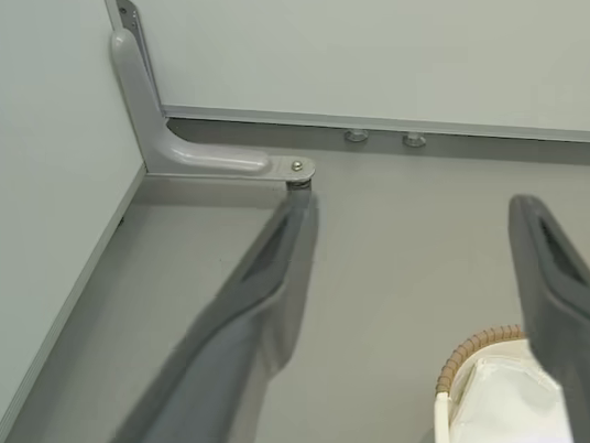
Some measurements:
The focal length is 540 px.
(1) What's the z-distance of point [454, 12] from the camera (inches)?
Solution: Roughly 25.0 in.
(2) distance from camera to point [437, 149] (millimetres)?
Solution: Roughly 829 mm.
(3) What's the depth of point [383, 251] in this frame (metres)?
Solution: Roughly 0.687 m.
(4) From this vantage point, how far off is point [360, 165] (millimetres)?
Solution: Roughly 810 mm.
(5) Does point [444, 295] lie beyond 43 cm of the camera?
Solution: Yes.
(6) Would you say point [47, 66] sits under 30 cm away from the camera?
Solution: No.
